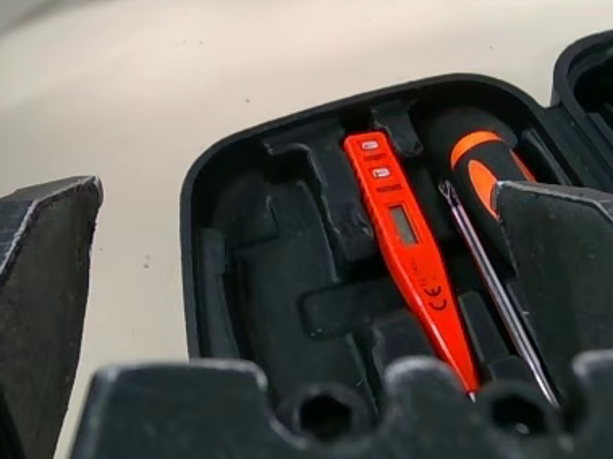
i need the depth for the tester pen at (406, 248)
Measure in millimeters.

Around 219 mm.

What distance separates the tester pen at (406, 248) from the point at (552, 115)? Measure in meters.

Around 0.077 m.

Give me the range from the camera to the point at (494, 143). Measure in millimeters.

Around 236 mm.

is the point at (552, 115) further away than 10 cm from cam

Yes.

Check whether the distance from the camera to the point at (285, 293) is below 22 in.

Yes.

